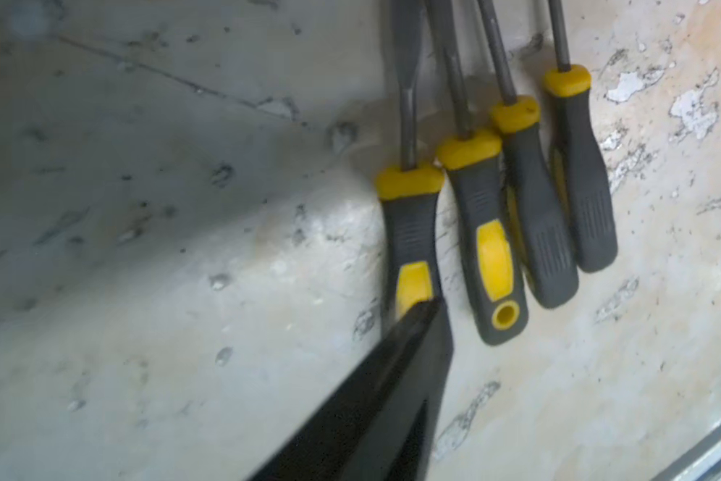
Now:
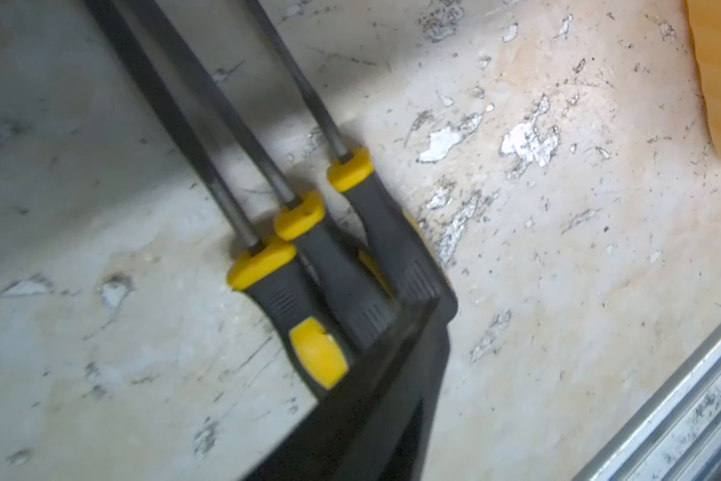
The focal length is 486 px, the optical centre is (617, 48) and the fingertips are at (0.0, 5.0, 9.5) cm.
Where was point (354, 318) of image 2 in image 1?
[537, 232]
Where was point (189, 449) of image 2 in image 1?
[351, 326]
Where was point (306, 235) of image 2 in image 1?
[522, 132]
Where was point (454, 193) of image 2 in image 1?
[625, 140]
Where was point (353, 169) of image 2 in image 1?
[572, 80]
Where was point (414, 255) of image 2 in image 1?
[598, 186]
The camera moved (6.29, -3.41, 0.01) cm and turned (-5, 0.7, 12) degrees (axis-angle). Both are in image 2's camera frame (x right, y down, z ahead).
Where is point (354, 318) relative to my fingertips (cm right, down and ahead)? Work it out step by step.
Same point in image 1: (537, 232)
Lens distortion: small
Without the rotation = (537, 232) rotated by (5, -0.7, -12) degrees = (568, 198)
Parallax in x = 568 − 354 = 214 px
Pixels from centre = 568 − 617 = -49 px
Depth = (focal length × move right − pixels from centre × move ahead) ÷ parallax = (486 × 6.29 − (-49) × 0.01) ÷ 214 = (3056.94 − (-0.49)) ÷ 214 = 3057.43 ÷ 214 = 14.3 cm
Right of the camera ≈ -7.7 cm
Down from the camera ≈ 7.4 cm
Offset = (right, down, depth) − fingertips = (-7.7, 7.4, 14.3) − (0.0, 5.0, 9.5) = (-7.7, 2.4, 4.8) cm
Between the fingers? no
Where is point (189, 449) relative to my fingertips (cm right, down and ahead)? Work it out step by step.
Same point in image 1: (351, 326)
Lens distortion: small
Without the rotation = (351, 326) rotated by (5, -0.7, -12) degrees = (413, 321)
Parallax in x = 413 − 189 = 224 px
Pixels from centre = 413 − 617 = -204 px
Depth = (focal length × move right − pixels from centre × move ahead) ÷ parallax = (486 × 6.29 − (-204) × 0.01) ÷ 224 = (3056.94 − (-2.04)) ÷ 224 = 3058.98 ÷ 224 = 13.7 cm
Right of the camera ≈ -12.1 cm
Down from the camera ≈ 10.7 cm
Offset = (right, down, depth) − fingertips = (-12.1, 10.7, 13.7) − (0.0, 5.0, 9.5) = (-12.1, 5.7, 4.2) cm
Between the fingers? no
